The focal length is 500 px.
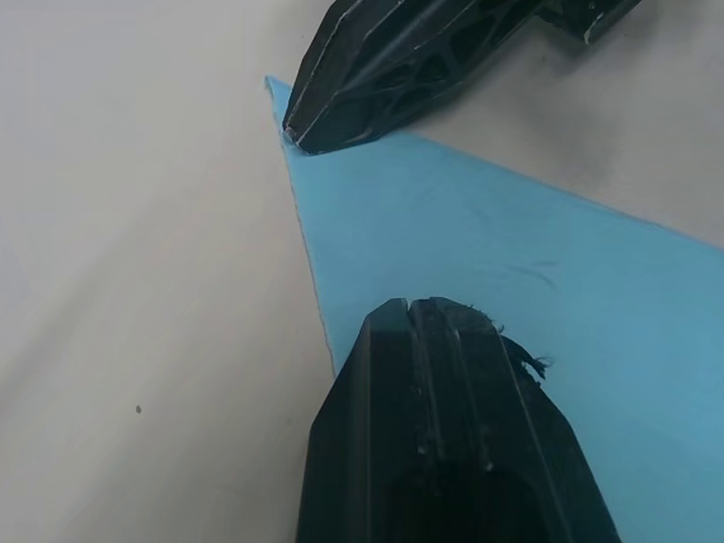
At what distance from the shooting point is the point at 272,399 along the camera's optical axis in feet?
0.299

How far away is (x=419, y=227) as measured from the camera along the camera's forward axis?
10.8 centimetres

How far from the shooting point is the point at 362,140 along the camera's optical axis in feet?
0.368

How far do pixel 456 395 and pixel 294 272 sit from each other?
0.167ft

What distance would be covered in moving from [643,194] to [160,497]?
0.115 meters

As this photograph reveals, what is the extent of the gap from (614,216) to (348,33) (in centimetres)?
6.9

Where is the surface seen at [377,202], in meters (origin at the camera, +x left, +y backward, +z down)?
(-0.004, -0.111, -0.015)

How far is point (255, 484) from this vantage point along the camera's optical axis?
84mm

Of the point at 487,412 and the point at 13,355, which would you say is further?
the point at 13,355

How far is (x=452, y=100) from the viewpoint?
0.123 m

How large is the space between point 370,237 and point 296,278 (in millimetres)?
18

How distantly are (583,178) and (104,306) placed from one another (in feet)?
0.350

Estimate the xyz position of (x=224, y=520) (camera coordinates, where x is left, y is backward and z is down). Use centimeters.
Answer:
(2.3, -8.2, 4.1)

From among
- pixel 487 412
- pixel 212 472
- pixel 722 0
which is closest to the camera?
pixel 487 412

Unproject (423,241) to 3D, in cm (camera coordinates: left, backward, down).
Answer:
(-1.3, -10.7, -0.6)

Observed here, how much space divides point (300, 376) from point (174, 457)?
0.025 metres

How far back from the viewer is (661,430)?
0.086m

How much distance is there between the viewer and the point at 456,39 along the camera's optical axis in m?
0.098

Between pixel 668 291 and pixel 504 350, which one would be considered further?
pixel 668 291

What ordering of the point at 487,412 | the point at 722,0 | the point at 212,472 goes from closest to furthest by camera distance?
the point at 487,412 → the point at 212,472 → the point at 722,0

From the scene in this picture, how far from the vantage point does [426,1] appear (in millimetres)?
93

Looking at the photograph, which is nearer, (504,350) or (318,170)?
(504,350)

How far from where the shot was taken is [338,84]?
99 millimetres
